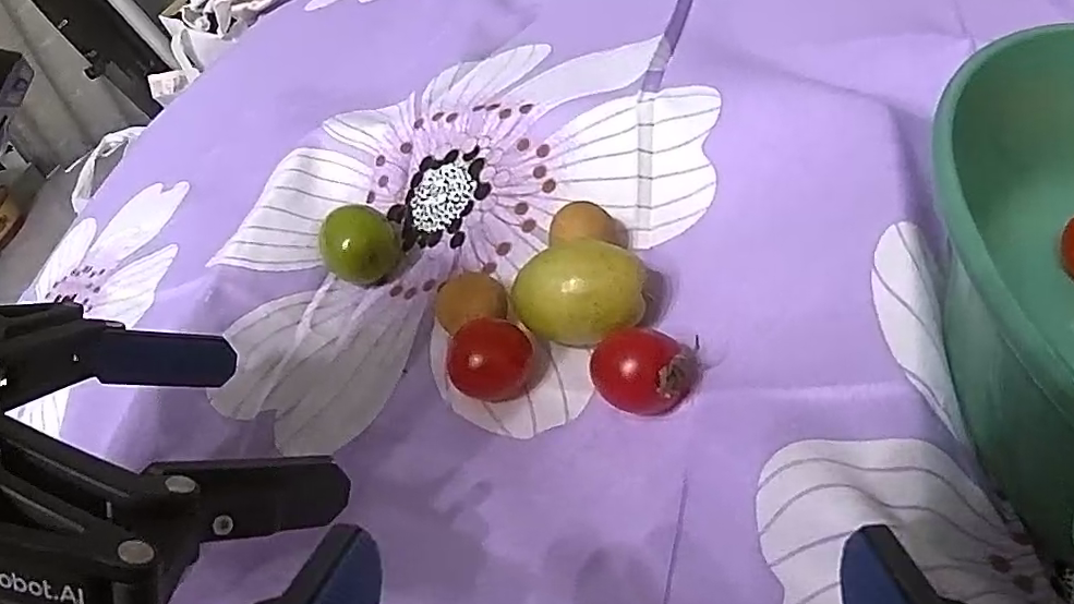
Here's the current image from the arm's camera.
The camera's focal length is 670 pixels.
> The green fruit at pixel x=575, y=294 width? (Unit: centimeters)
4 cm.
> How far does the green fruit at pixel x=575, y=294 lie from the point of view of this shot? (Unit: centimeters)
21 cm.
